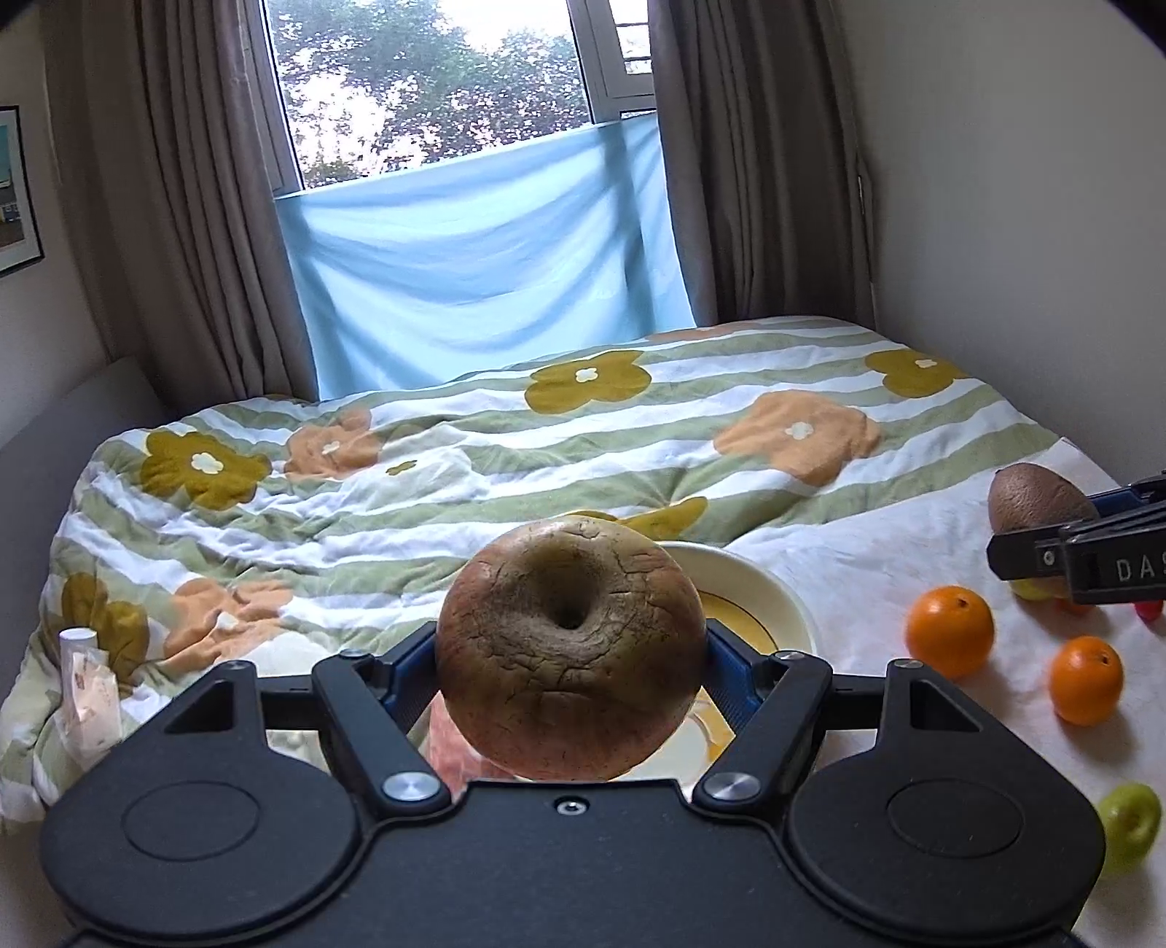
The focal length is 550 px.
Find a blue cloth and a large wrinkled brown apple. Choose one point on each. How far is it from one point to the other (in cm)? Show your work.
Blue cloth: pixel (431, 274), depth ≈ 140.8 cm
Large wrinkled brown apple: pixel (573, 630), depth ≈ 11.7 cm
Offset across the image ≈ 79.2 cm
Depth offset = 140.8 - 11.7 = 129.1 cm
Distance = √(offset across the image² + depth offset²) = √(79.2² + 129.1²) = 151.5 cm
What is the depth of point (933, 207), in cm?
93.8
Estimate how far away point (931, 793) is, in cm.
5.2
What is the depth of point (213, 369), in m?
1.242
